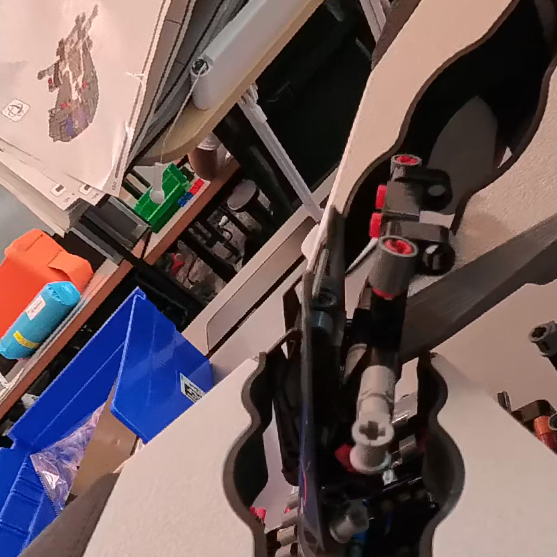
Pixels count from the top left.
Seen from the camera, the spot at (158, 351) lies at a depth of 18.1 inches.
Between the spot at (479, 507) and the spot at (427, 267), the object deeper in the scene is the spot at (427, 267).
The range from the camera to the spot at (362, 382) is 4.5 inches.
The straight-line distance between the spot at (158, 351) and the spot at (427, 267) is 14.5 inches.
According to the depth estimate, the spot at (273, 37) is 17.6 inches from the camera.
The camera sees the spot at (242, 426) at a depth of 4.0 inches.
